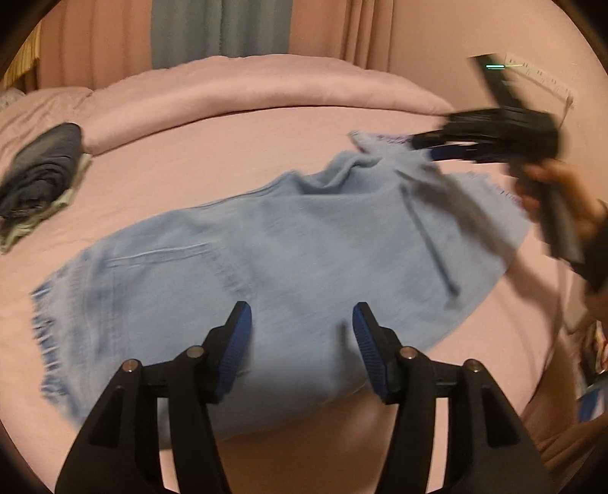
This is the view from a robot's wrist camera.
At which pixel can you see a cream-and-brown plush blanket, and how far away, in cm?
I can't tell, because I don't see any cream-and-brown plush blanket.
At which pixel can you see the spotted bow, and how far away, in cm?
This image doesn't seem to have a spotted bow in it.
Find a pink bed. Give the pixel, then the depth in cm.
[228, 152], 30.5 cm
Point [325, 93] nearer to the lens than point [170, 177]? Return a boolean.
false
